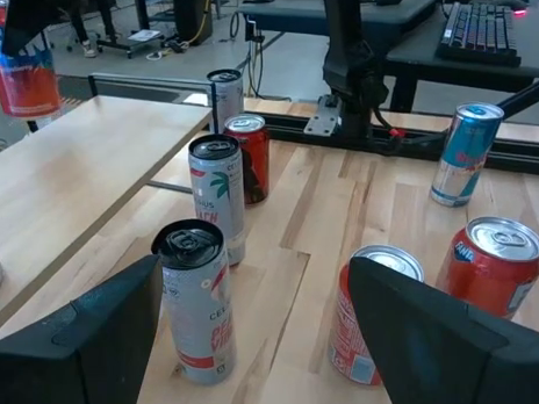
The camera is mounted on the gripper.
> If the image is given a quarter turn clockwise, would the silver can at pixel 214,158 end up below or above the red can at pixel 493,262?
Above.
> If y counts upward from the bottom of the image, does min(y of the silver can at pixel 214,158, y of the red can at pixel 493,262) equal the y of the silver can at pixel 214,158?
No.
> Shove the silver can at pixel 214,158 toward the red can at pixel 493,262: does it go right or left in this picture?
Right.
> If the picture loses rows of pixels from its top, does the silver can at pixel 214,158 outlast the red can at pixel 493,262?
No.
